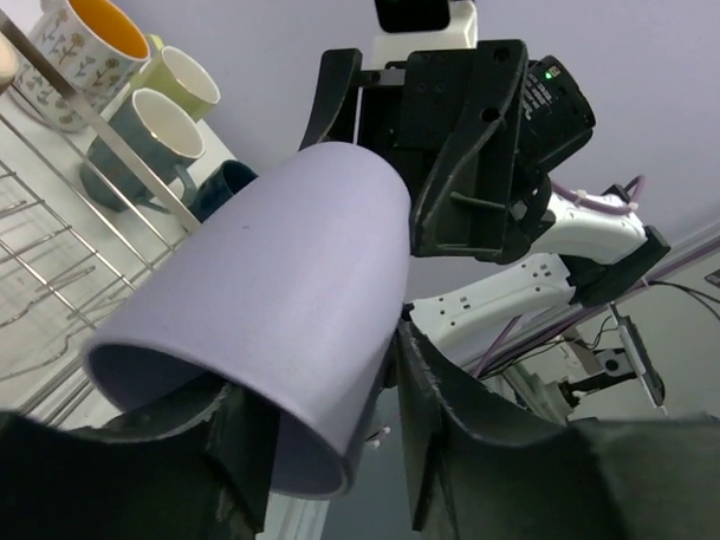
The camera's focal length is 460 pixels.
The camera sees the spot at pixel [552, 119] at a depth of 28.3 centimeters.
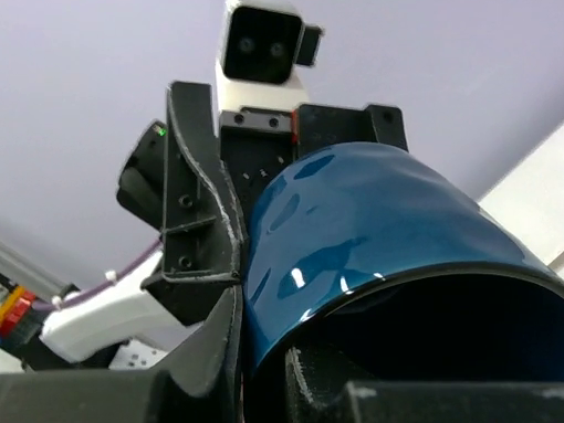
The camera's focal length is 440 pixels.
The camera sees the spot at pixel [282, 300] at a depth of 10.9 centimeters.
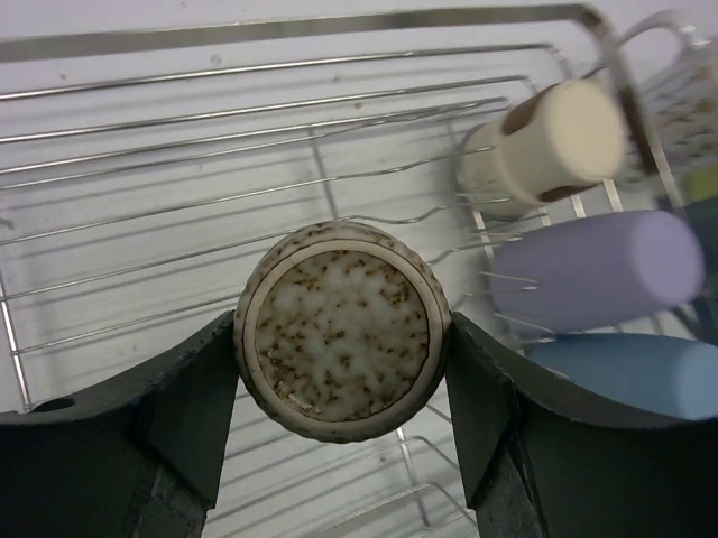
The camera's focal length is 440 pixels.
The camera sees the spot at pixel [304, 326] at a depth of 12.6 centimeters.
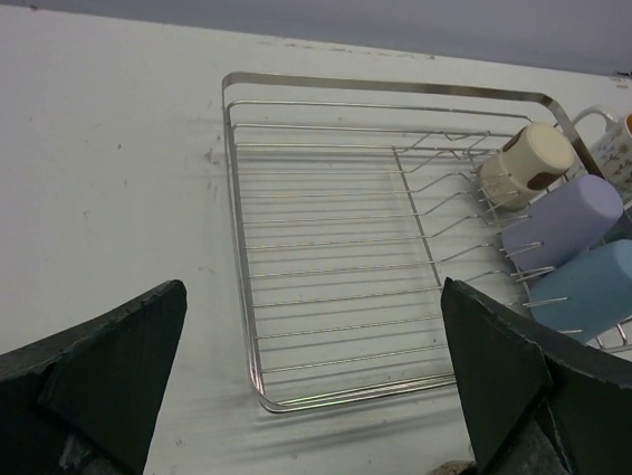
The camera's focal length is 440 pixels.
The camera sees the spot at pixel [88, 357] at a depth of 9.4 centimeters.
